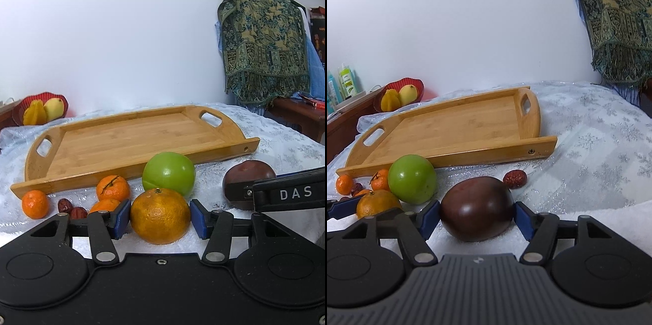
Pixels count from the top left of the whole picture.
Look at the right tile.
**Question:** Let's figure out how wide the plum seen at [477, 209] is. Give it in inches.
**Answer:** 2.1

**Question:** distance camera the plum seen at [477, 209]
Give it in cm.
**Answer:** 11.8

